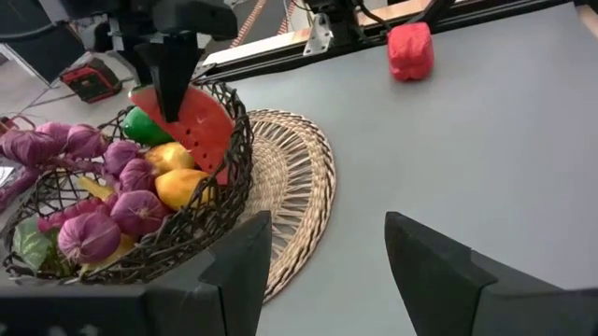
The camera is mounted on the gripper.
Input: Which side of the image is free of the watermelon slice at [202, 131], left or right?
Output: Right
Input: Would the watermelon slice at [202, 131] be in the half of this photo touching the neighbouring image if the neighbour went on the left?
Output: Yes
Input: Scanning the photo from top to bottom, do you reach the watermelon slice at [202, 131] before the yellow-orange fruit at [182, 185]?
Output: Yes
